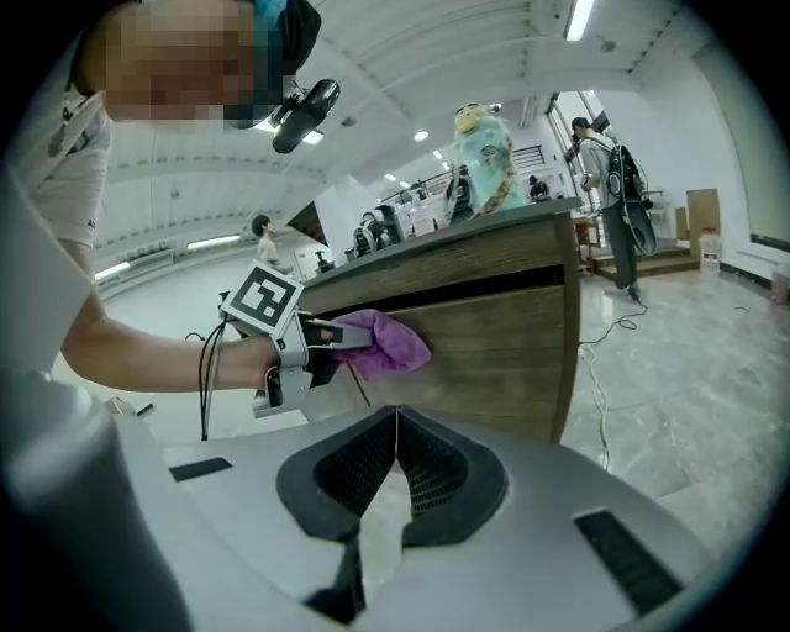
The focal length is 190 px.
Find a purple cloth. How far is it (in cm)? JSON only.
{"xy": [399, 349], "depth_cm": 27.2}
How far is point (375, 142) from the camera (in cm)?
234.6
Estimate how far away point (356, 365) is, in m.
0.28
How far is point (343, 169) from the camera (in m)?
2.79
